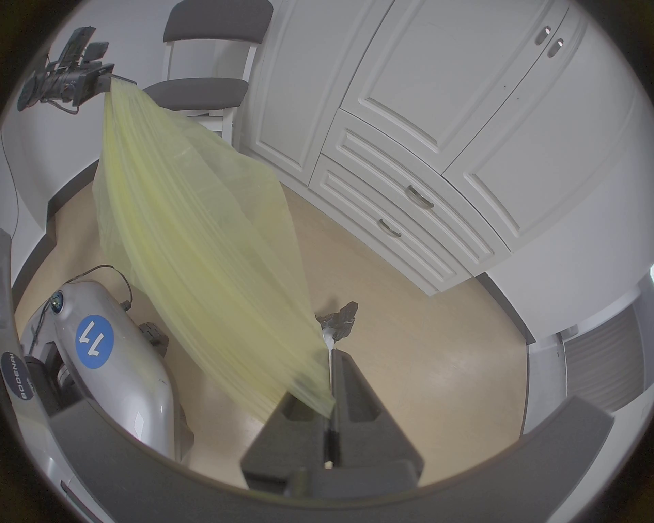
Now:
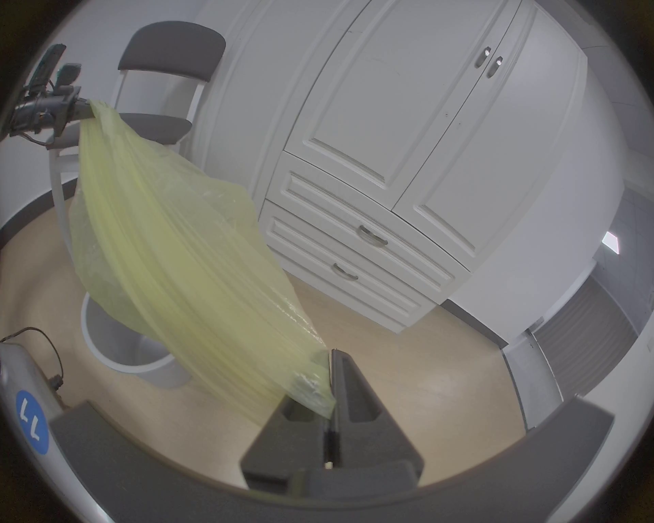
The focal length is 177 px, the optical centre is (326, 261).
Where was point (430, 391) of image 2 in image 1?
[446, 358]
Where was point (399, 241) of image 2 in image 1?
[444, 206]
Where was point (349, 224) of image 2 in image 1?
[398, 183]
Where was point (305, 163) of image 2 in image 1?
[359, 121]
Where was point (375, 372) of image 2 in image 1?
[401, 325]
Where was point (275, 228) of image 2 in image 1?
[328, 181]
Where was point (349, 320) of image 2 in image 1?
[387, 274]
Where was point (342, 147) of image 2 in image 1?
[397, 107]
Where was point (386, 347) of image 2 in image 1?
[416, 306]
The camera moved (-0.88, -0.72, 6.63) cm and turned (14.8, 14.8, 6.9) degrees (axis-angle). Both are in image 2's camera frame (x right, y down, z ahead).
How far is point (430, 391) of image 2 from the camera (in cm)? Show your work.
Same point in image 1: (446, 358)
Lens distortion: too large to triangulate
Depth: about 62.5 cm
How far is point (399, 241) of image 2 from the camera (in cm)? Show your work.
Same point in image 1: (444, 206)
Lens distortion: too large to triangulate
Depth: about 56.8 cm
